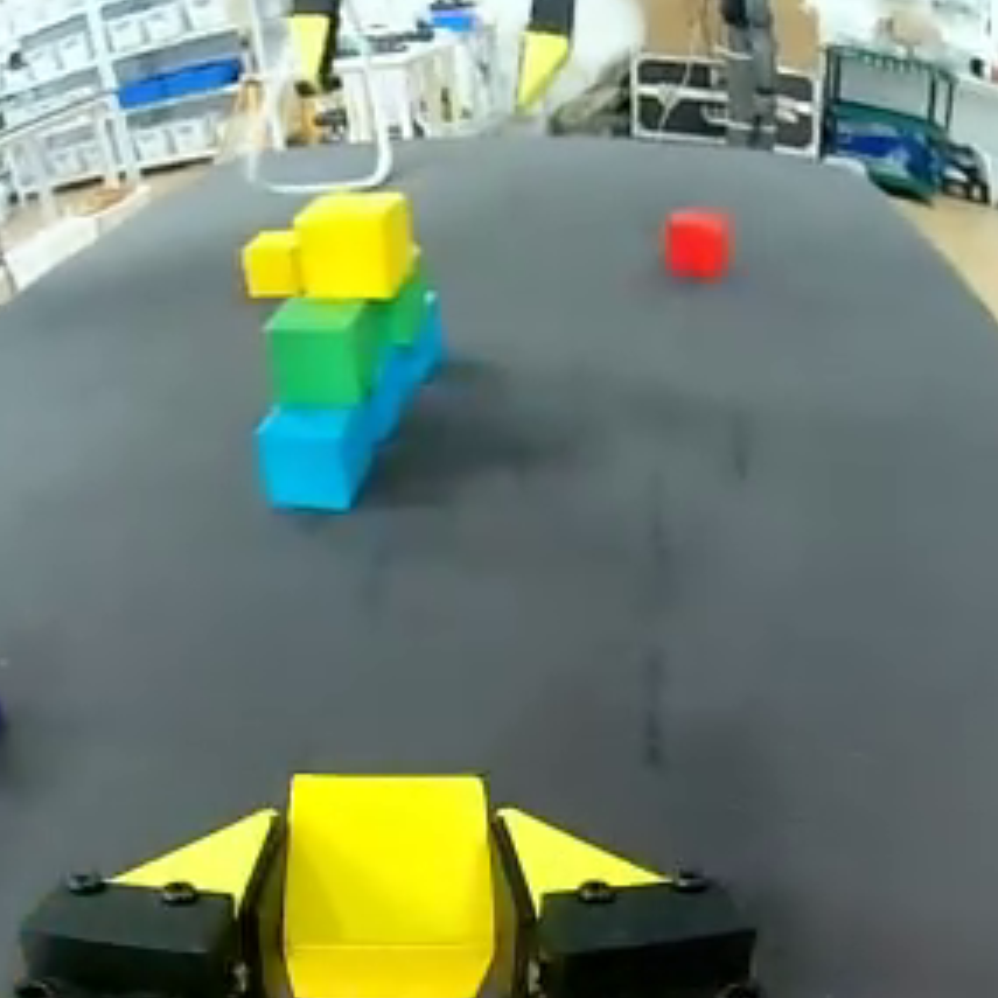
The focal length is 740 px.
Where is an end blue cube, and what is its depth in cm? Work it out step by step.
Position in the image: (316, 453)
Endpoints: (313, 410), (317, 508)
Apparent span = sqrt((317 - 313)^2 + (508 - 410)^2) = 98 px
Actual span ≈ 3.3 cm
Depth = focal length * actual span / apparent span = 740 * 3.3 / 98 = 24.9 cm
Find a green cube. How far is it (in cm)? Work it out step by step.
Position in the image: (327, 348)
Endpoints: (323, 302), (323, 407)
Apparent span = 407 - 302 = 105 px
Actual span ≈ 3.5 cm
Depth = focal length * actual span / apparent span = 740 * 3.5 / 105 = 24.7 cm
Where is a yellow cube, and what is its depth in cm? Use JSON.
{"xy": [358, 236], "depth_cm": 21.9}
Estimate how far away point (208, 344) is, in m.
0.362
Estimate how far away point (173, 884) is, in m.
0.076
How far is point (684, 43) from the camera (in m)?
2.925
